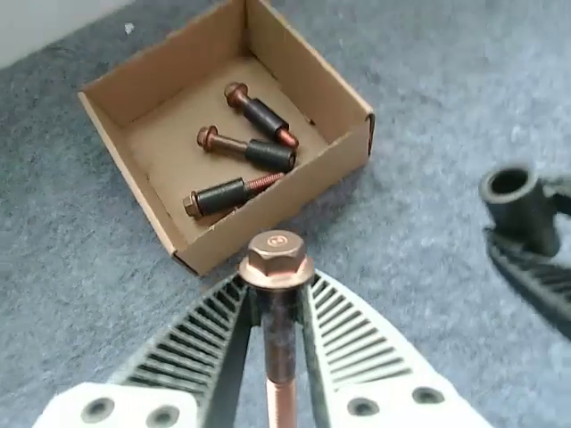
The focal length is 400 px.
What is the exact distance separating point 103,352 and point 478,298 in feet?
0.806

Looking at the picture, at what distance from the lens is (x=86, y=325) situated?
279 mm

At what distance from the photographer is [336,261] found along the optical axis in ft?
0.896

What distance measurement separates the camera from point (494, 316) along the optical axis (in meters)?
0.248

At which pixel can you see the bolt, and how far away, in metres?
(277, 264), 0.110 metres

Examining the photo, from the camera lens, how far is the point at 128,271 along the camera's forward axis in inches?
11.42

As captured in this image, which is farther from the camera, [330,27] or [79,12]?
[79,12]

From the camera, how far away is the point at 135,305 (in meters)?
0.280

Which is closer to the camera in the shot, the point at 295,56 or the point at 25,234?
the point at 295,56

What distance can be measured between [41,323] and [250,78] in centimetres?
24.4

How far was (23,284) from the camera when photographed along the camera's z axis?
0.297 metres

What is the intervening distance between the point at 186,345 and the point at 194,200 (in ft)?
0.645

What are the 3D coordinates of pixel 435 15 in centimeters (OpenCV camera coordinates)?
(12.7, -16.7, 33.8)

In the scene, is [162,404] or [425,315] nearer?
[162,404]

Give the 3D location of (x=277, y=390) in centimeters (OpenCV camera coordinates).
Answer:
(-0.2, 5.5, 12.7)

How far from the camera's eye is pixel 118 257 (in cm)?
29.6

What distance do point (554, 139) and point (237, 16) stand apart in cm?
25.2

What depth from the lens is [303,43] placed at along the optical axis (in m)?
0.278
